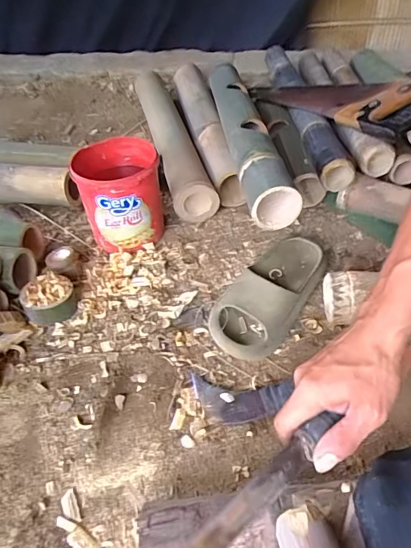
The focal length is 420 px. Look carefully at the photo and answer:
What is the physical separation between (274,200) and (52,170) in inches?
18.59

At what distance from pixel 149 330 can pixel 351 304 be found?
283 millimetres

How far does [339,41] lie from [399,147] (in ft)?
4.014

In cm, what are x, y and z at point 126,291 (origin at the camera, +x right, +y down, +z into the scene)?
(-12.6, 2.8, 66.4)

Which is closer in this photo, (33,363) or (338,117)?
(33,363)

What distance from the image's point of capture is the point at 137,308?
64.2 cm

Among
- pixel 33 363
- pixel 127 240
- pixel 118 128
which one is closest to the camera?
pixel 33 363

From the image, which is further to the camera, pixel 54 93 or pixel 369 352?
pixel 54 93

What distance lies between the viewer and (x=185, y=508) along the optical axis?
38.5 cm

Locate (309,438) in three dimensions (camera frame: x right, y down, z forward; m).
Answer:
(0.084, 0.133, 0.335)

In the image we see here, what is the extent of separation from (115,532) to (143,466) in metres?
0.069

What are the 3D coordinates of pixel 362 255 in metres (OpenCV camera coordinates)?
(0.265, -0.031, 0.703)

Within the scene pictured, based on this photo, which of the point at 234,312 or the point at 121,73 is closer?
the point at 234,312

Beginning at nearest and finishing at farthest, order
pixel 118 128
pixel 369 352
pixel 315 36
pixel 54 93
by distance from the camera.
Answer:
pixel 369 352, pixel 118 128, pixel 54 93, pixel 315 36

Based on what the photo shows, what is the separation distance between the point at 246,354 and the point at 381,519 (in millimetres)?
238

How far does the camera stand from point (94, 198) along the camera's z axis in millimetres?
653

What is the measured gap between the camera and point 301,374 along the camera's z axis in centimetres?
35.0

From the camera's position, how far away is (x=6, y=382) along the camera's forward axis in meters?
0.550

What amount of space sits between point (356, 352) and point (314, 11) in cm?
161.4

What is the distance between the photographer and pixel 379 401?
317 mm

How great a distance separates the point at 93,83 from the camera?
1.284 meters

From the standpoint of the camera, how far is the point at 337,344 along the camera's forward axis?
0.349 meters

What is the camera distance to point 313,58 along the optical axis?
1.105 m
